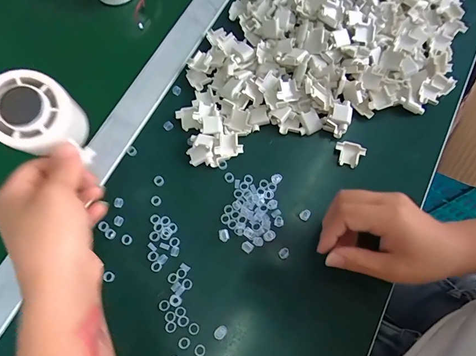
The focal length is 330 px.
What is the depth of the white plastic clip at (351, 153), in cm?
34.5
